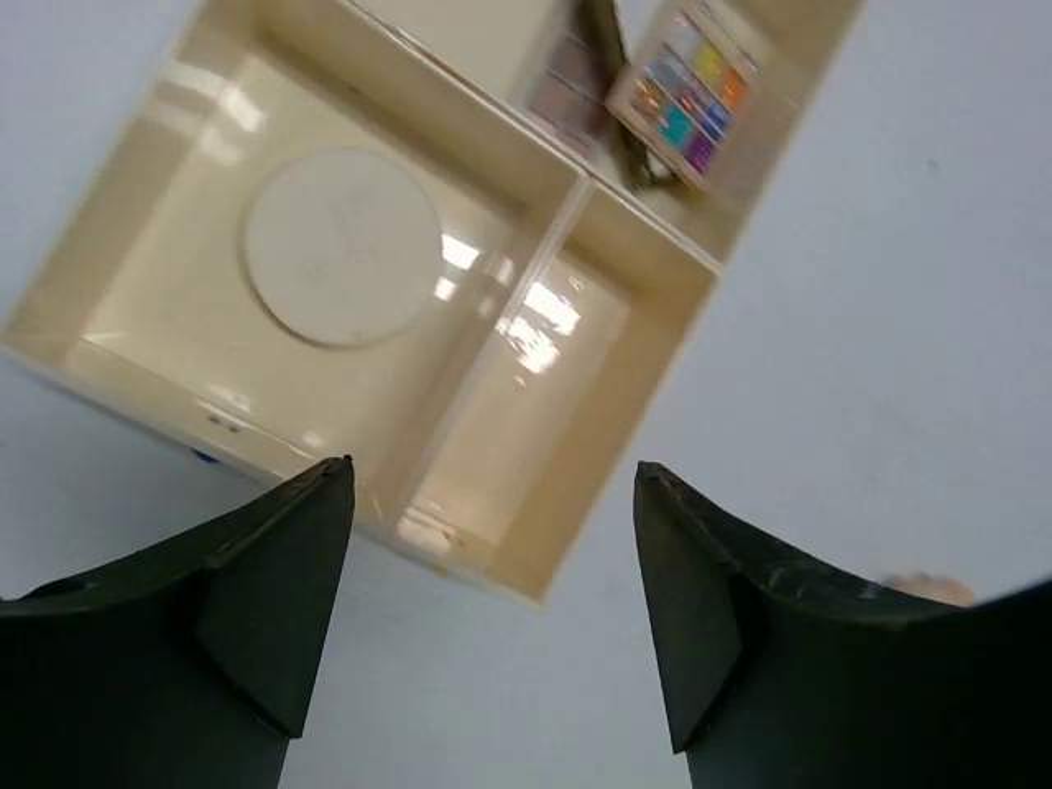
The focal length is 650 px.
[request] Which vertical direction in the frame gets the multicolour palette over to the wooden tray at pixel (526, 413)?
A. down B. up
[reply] A
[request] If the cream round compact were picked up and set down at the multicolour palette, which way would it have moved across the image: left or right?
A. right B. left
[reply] A
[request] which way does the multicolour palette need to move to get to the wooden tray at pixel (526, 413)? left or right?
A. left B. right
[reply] A
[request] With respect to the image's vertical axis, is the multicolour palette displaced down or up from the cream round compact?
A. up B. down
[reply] A
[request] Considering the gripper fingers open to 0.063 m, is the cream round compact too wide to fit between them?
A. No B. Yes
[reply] B
